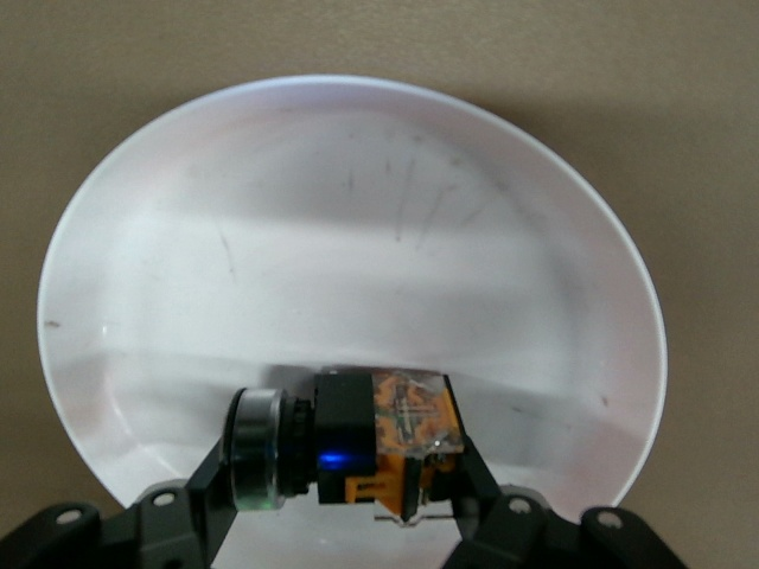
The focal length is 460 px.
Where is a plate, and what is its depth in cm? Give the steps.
Location: (291, 228)
Edges: (40, 284), (657, 303)
Size in pixels = sqrt((657 - 40)**2 + (303 - 284)**2) = 617 px
Physical size ~ 17.0 cm
Depth = focal length * physical size / size in pixels = 460 * 17.0 / 617 = 12.7 cm
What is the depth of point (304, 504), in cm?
17.7
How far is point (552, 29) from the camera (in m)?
0.113
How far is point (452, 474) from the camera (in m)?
0.127
